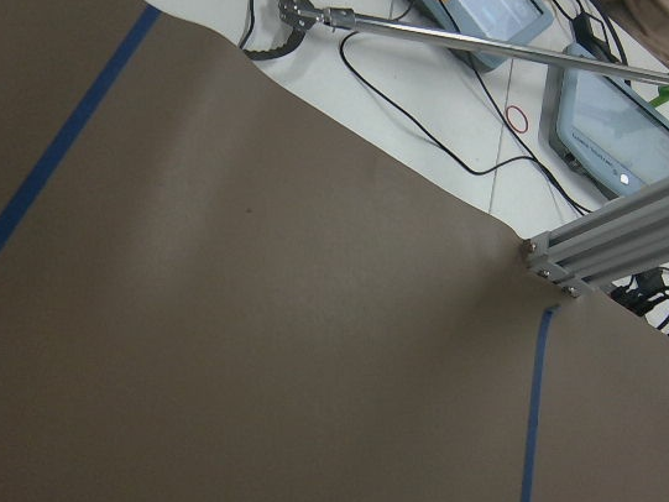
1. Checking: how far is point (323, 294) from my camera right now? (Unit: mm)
About 400 mm.
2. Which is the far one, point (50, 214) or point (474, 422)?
Point (474, 422).
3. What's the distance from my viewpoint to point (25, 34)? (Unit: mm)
About 357 mm.
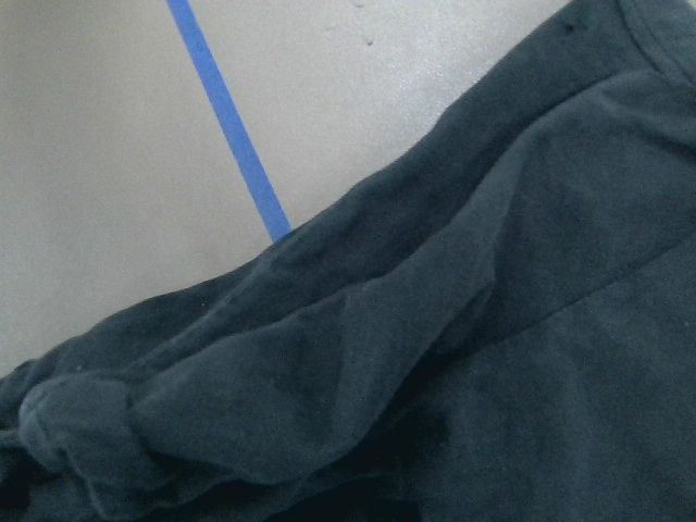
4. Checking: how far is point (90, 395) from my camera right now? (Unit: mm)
About 141 mm.
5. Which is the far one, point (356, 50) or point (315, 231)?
Point (356, 50).
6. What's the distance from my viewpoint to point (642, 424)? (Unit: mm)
About 167 mm.
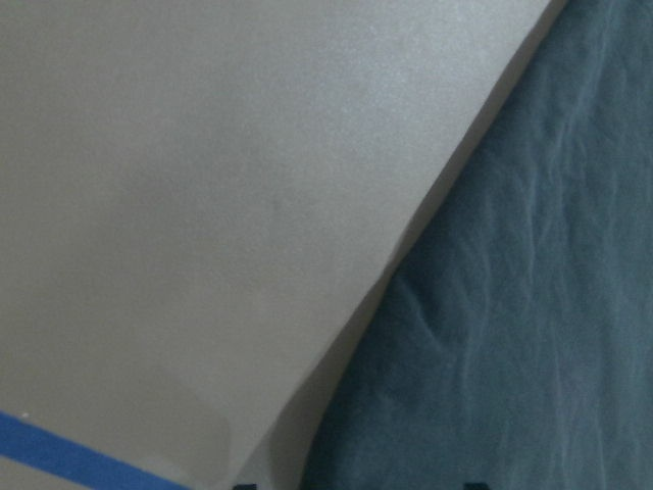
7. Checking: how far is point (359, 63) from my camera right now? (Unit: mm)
About 157 mm.
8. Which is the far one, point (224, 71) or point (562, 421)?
Point (562, 421).
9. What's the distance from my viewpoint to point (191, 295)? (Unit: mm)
About 141 mm.
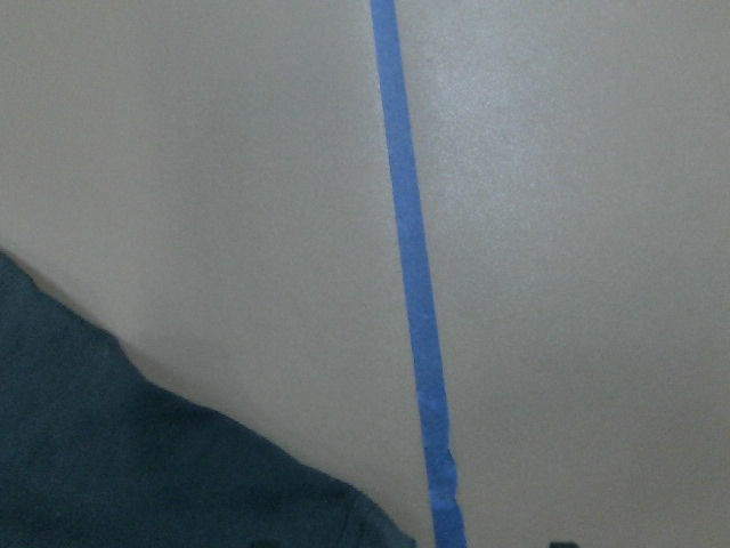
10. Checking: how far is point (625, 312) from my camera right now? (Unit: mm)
About 181 mm.
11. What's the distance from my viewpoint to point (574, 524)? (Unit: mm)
About 168 mm.
